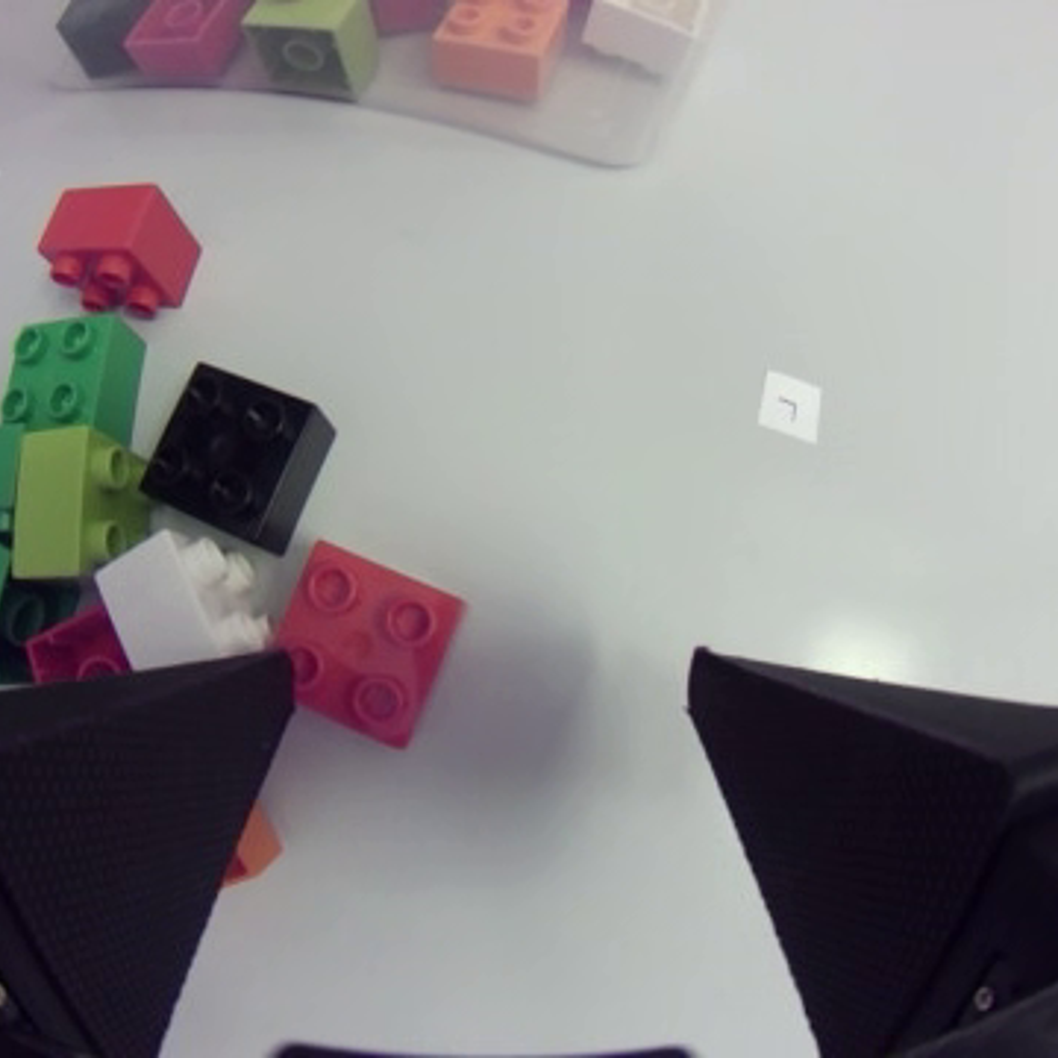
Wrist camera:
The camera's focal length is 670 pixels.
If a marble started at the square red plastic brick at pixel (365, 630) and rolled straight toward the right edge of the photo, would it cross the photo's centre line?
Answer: yes
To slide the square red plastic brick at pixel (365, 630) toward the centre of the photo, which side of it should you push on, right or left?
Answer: left
